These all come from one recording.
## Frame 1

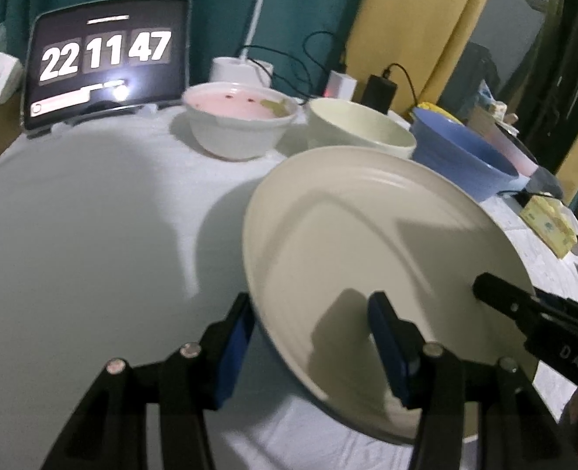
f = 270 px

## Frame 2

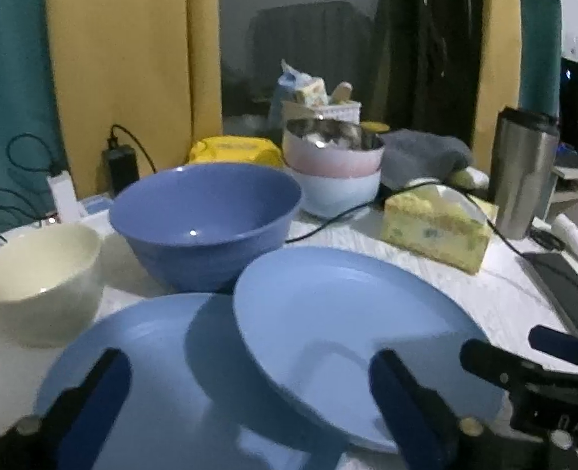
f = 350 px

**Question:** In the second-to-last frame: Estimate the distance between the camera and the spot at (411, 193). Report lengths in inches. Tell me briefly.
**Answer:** 7.6 inches from the camera.

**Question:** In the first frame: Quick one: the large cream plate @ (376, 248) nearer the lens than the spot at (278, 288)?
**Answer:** No.

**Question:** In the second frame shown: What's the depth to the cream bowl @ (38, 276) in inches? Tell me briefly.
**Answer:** Its depth is about 10.6 inches.

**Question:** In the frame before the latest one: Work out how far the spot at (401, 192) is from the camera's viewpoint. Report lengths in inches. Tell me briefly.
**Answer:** I'd say 7.6 inches.

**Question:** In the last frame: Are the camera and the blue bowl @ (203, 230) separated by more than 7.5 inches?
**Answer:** Yes.

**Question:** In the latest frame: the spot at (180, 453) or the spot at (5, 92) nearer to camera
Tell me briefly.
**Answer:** Pretty sure it's the spot at (180, 453).

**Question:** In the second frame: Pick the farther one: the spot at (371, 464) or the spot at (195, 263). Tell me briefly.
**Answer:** Farther: the spot at (195, 263)

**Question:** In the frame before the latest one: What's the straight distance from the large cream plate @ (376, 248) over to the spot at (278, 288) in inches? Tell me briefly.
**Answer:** approx 2.9 inches

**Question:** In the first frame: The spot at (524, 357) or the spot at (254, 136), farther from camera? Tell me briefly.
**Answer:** The spot at (254, 136), by depth.

